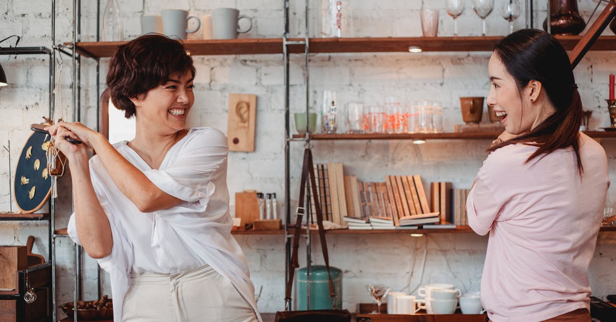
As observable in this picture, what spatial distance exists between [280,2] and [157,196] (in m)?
2.09

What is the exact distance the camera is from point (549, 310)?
132 cm

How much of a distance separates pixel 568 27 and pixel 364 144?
1.22 metres

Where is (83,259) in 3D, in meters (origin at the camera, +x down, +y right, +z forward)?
(0.57, -1.30, 3.23)

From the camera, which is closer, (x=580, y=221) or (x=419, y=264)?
(x=580, y=221)

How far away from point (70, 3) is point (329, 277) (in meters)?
2.18

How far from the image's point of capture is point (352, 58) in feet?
10.5

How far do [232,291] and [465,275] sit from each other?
2025 millimetres

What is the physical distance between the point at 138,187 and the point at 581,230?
107cm

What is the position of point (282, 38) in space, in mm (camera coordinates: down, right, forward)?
(-652, -138, 2971)

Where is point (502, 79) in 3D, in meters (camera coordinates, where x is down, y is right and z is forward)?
(-0.21, 0.50, 1.44)

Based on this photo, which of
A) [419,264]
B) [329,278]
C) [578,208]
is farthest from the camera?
[419,264]

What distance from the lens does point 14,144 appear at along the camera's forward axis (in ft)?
10.6

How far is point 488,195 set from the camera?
1384 millimetres

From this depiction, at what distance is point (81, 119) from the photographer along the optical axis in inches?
128

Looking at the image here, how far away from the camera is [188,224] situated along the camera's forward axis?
4.77ft

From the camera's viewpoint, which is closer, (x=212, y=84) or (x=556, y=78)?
(x=556, y=78)

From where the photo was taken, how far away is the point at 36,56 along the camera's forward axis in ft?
10.7

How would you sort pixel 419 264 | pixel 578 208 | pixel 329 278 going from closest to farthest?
pixel 578 208 → pixel 329 278 → pixel 419 264

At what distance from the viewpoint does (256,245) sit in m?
3.21

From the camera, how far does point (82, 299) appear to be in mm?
3234

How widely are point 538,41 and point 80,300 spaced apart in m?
2.80

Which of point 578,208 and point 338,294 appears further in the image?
point 338,294
